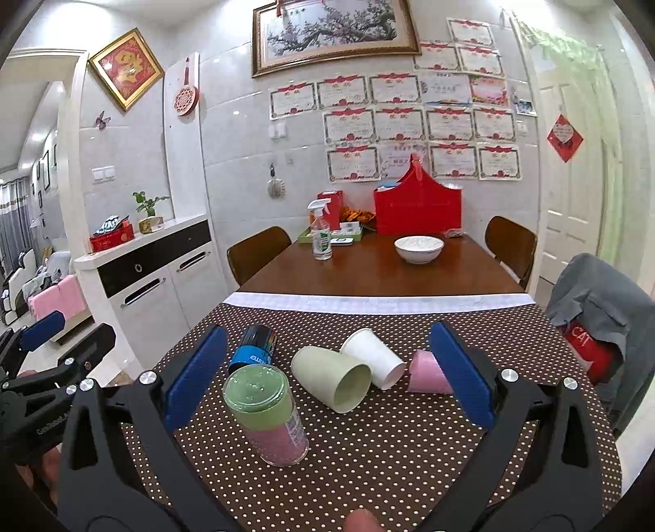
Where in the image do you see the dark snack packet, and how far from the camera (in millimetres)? I can't spot any dark snack packet.
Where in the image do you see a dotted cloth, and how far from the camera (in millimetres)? [389, 458], 228 mm
